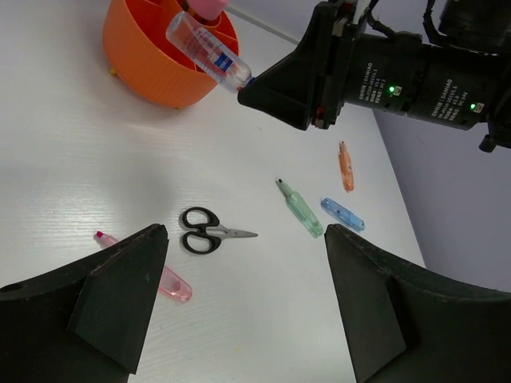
> how much to nudge the hand left or right for the black-handled scissors at (207, 232)
Measure in m.
left: 0.055 m
> In the approach direction, what's the distance between the fingertips and the black-handled scissors at (207, 232)? Measure in m.
about 0.127 m
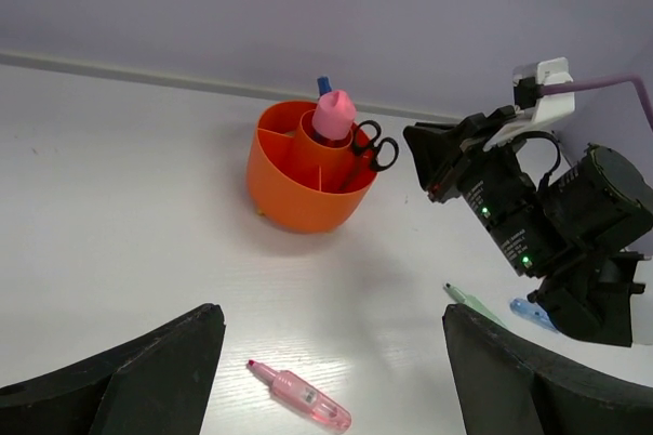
> how much to nudge the hand left or right for the pink highlighter
Measure in m.
left: 0.039 m
> In the approach direction, what's the distance between the fingertips and the pink highlighter? Measure in m.
about 0.078 m
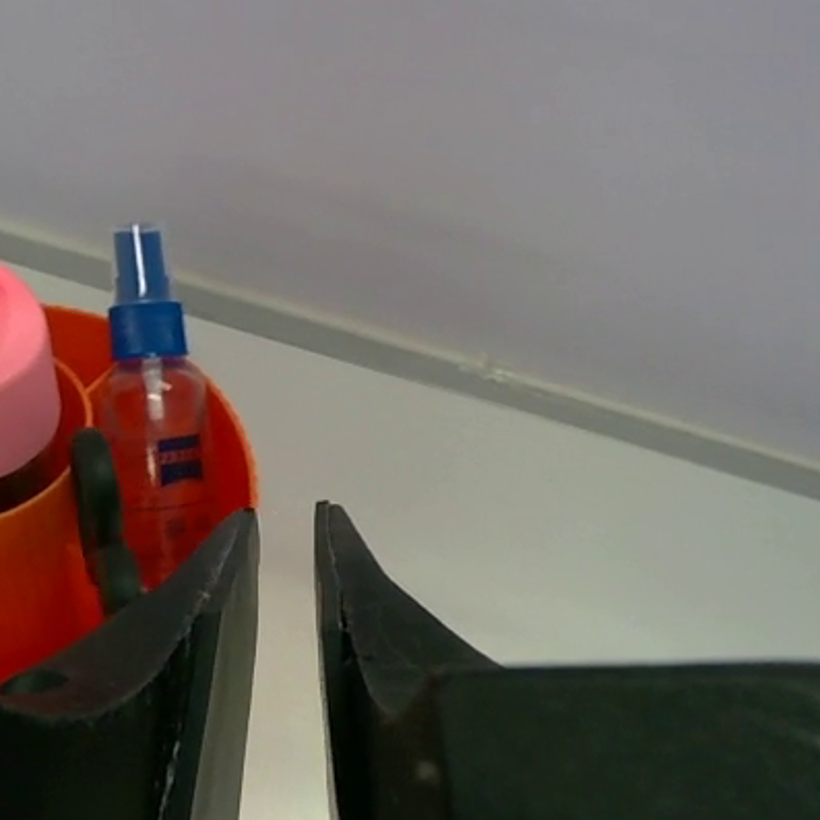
> how much to nudge the hand left or right for the blue-topped spray tube at (151, 407)
Measure in m.
left: 0.039 m
> In the approach direction, what's the distance between the fingertips and the blue-topped spray tube at (151, 407)? Measure in m.
about 0.068 m
